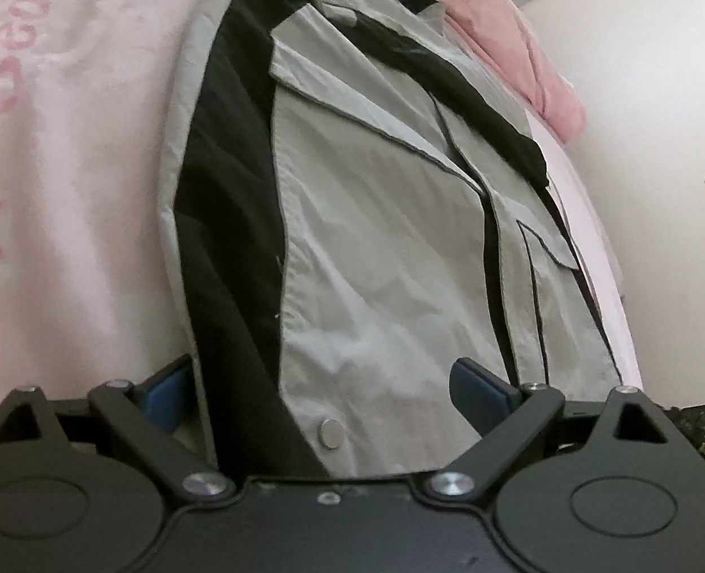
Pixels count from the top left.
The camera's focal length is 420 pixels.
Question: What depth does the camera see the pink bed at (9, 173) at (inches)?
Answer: 4.4 in

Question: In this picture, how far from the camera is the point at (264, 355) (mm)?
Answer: 164 mm

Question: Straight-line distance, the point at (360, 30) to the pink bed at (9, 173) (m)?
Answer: 0.343 m

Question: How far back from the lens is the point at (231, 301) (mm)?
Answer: 146 mm

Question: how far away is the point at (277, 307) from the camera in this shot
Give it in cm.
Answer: 17.6 cm

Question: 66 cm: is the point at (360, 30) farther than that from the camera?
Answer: no

